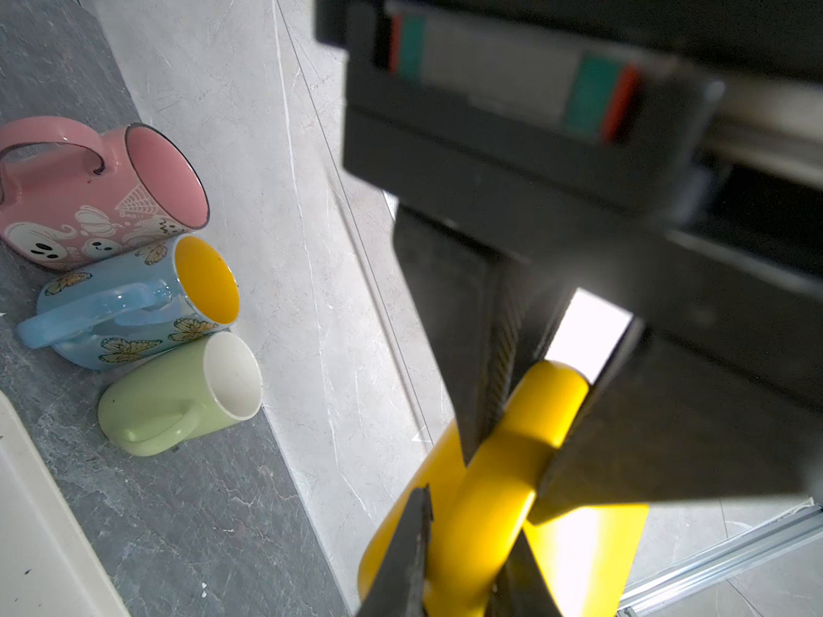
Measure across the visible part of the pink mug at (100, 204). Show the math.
Actual size ≈ 10.0 cm
Opposite edges: (100, 134), (100, 258)
Size in the image = 258 − 134 = 124 px
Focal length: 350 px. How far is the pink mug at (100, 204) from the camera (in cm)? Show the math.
Distance from the camera = focal length × actual size ÷ size in the image = 350 × 10.0 ÷ 124 = 28.2 cm
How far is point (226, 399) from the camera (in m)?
0.354
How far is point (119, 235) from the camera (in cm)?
28.7
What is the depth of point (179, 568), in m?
0.325
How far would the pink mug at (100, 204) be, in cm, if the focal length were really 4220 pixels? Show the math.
Distance from the camera = focal length × actual size ÷ size in the image = 4220 × 10.0 ÷ 124 = 340.3 cm
